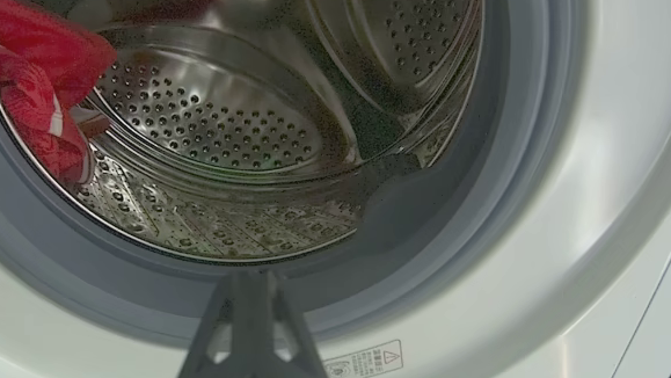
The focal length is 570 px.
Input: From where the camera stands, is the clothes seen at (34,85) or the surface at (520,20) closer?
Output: The surface at (520,20)
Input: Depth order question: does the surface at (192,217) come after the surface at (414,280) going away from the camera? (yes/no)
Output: Yes
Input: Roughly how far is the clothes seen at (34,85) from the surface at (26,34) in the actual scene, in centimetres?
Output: 7.6 cm
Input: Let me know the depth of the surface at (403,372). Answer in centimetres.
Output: 38.3 cm
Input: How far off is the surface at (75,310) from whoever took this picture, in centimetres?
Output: 34.2 cm
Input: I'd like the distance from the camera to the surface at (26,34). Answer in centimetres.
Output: 41.9 cm
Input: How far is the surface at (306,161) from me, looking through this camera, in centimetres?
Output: 73.8 cm
